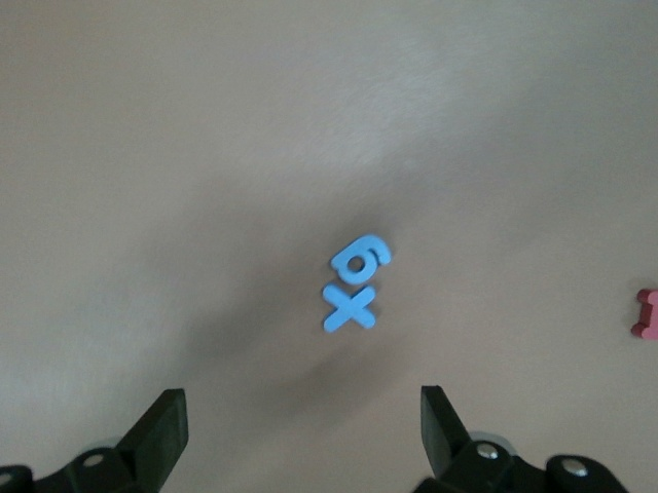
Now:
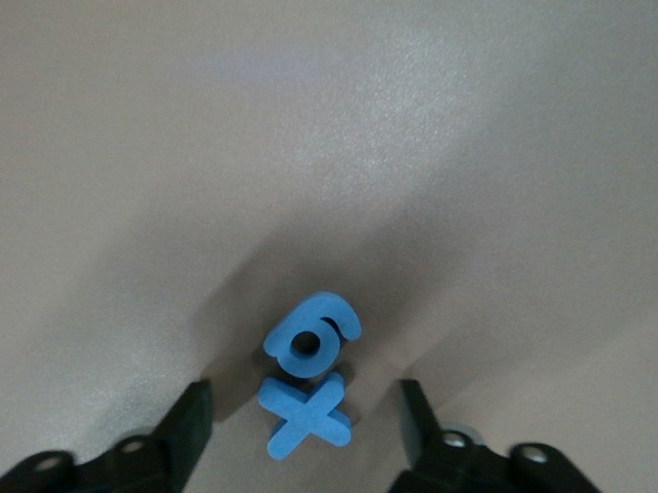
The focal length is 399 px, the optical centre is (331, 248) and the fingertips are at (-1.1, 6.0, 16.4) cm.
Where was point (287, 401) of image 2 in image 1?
[339, 297]
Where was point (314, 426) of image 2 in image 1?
[353, 314]
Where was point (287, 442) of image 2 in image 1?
[336, 321]
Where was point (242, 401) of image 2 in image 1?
[311, 295]
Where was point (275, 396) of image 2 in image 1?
[332, 294]
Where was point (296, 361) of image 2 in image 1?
[349, 273]
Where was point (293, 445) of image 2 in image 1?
[340, 324]
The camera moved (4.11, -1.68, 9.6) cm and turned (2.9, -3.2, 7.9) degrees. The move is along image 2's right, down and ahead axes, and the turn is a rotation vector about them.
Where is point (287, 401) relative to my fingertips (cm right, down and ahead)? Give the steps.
In image 1: (339, 297)
Lens distortion: small
With the camera's turn undone = (339, 297) rotated by (-2.9, 3.2, -7.9) degrees = (370, 315)
Shift in y = 315 − 401 = -86 px
Pixels from centre = 315 − 248 = 67 px
Depth = (focal length × move down − pixels from centre × move ahead) ÷ shift = (399 × (-1.68) − 67 × 9.6) ÷ (-86) = (-670.32 − 643.2) ÷ (-86) = -1313.52 ÷ (-86) = 15.3 cm
Right of the camera = (x − centre x) × depth ÷ focal length = (287 − 331) × 15.3 ÷ 399 = -1.7 cm
Down from the camera = (y − centre y) × depth ÷ focal length = (401 − 248) × 15.3 ÷ 399 = 5.9 cm
Offset = (right, down, depth) − fingertips = (-1.7, 5.9, 15.3) − (-1.1, 6.0, 16.4) = (-0.6, -0.1, -1.1) cm
Between the fingers? yes
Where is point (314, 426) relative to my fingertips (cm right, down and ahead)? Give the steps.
In image 1: (353, 314)
Lens distortion: small
With the camera's turn undone = (353, 314) rotated by (-2.9, 3.2, -7.9) degrees = (386, 330)
Shift in y = 330 − 426 = -96 px
Pixels from centre = 330 − 248 = 82 px
Depth = (focal length × move down − pixels from centre × move ahead) ÷ shift = (399 × (-1.68) − 82 × 9.6) ÷ (-96) = (-670.32 − 787.2) ÷ (-96) = -1457.52 ÷ (-96) = 15.2 cm
Right of the camera = (x − centre x) × depth ÷ focal length = (314 − 331) × 15.2 ÷ 399 = -0.6 cm
Down from the camera = (y − centre y) × depth ÷ focal length = (426 − 248) × 15.2 ÷ 399 = 6.8 cm
Offset = (right, down, depth) − fingertips = (-0.6, 6.8, 15.2) − (-1.1, 6.0, 16.4) = (0.5, 0.8, -1.2) cm
Between the fingers? yes
